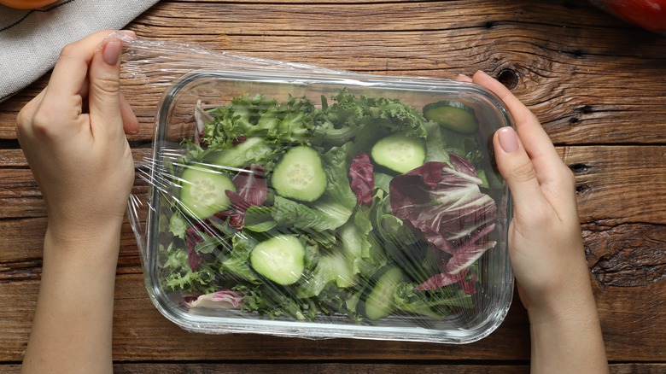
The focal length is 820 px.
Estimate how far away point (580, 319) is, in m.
0.531
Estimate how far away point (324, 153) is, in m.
0.504
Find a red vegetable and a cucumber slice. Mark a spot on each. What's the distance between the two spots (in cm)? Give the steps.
Red vegetable: at (446, 211), depth ~ 50.5 cm
Cucumber slice: at (300, 175), depth ~ 50.0 cm
Offset across the image ~ 9.3 cm
Depth offset = 50.5 - 50.0 = 0.5 cm
Distance = sqrt(offset across the image**2 + depth offset**2) = sqrt(9.3**2 + 0.5**2) = 9.3 cm
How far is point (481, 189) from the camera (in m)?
0.513
